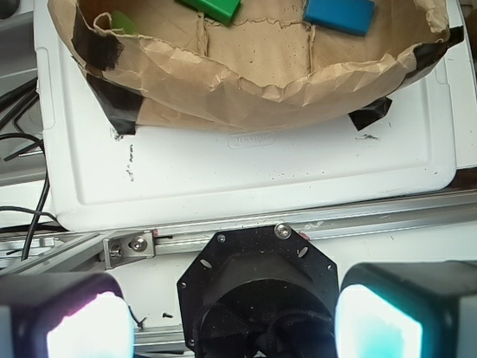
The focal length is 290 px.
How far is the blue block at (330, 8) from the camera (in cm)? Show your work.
Real span ~ 6.8 cm
Endpoints: (306, 1), (372, 20)
Span in pixels = sqrt((372 - 306)**2 + (20 - 1)**2) = 69 px
Depth = focal length * real span / span in pixels = 290 * 6.8 / 69 = 28.6 cm
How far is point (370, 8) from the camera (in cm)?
26.7
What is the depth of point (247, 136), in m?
0.288
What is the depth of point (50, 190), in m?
0.286
